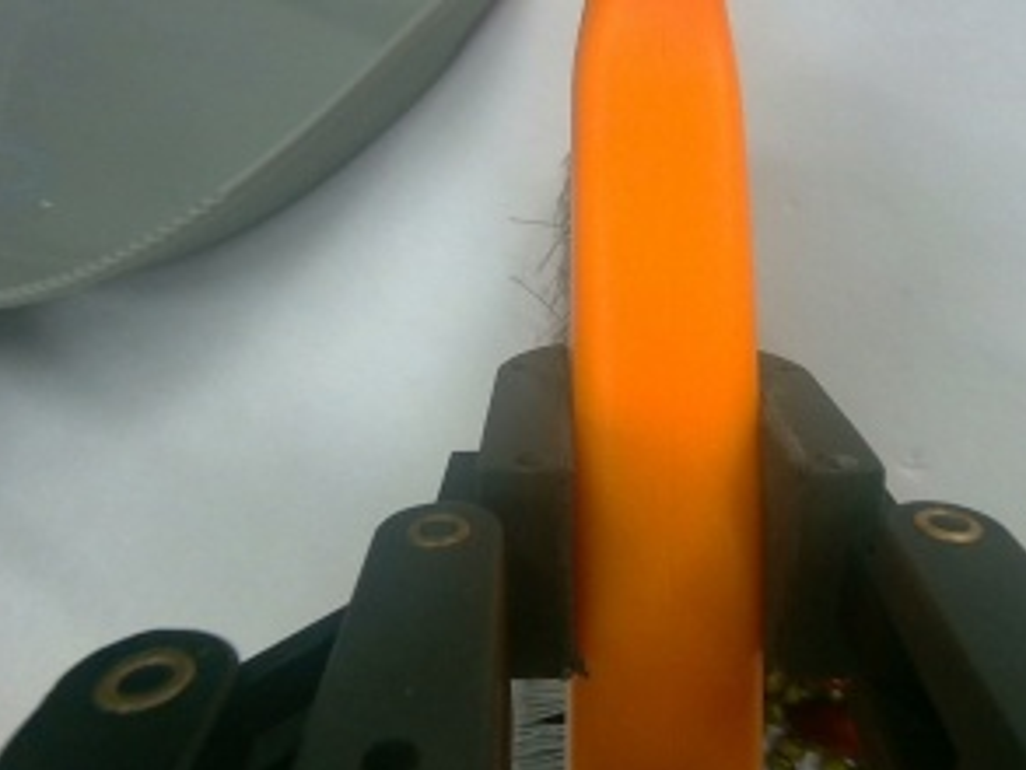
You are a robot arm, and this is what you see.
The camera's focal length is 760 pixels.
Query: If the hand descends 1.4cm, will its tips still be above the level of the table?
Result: Yes
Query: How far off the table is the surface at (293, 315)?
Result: 0.0cm
